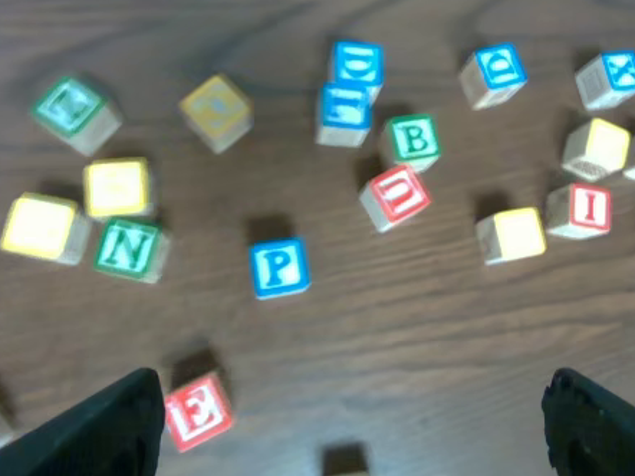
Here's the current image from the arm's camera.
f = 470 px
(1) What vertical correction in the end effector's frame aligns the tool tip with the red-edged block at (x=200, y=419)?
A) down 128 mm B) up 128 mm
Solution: A)
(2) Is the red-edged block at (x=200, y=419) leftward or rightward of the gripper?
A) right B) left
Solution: B)
